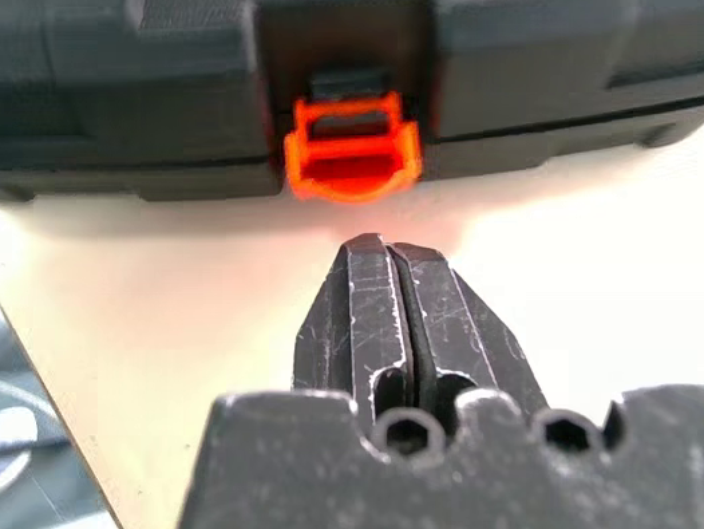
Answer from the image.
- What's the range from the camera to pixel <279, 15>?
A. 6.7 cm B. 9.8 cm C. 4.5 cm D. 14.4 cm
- B
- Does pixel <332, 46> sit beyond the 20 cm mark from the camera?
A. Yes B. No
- B
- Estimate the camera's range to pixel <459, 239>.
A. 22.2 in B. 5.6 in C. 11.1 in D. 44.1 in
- B
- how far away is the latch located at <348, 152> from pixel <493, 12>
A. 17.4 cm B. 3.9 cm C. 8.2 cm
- B
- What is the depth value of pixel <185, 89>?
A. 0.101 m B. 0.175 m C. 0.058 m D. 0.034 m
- A
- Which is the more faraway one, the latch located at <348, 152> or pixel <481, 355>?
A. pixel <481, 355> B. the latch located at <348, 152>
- B
